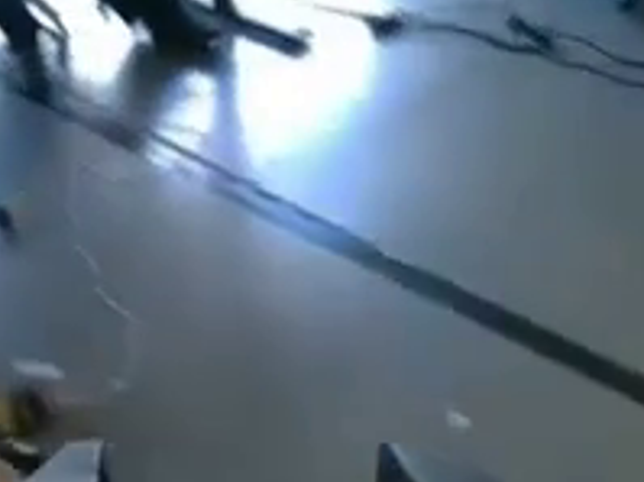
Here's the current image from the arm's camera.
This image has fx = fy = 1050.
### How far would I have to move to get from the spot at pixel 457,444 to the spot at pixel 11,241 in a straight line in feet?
3.8 feet

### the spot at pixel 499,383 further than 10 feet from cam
no

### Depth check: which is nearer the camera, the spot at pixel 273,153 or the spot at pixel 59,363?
the spot at pixel 59,363

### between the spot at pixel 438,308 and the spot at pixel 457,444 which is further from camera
the spot at pixel 438,308

